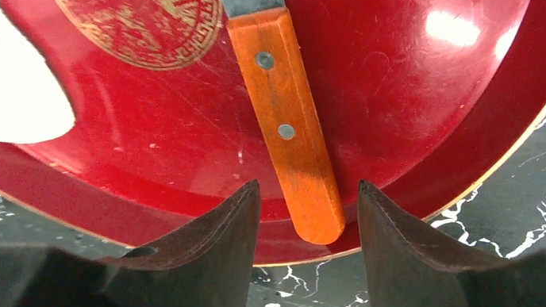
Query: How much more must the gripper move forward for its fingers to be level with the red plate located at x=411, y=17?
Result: 28 millimetres forward.
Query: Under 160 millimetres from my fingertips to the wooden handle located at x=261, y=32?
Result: yes
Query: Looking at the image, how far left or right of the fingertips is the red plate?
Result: It comes to 43 millimetres to the right.
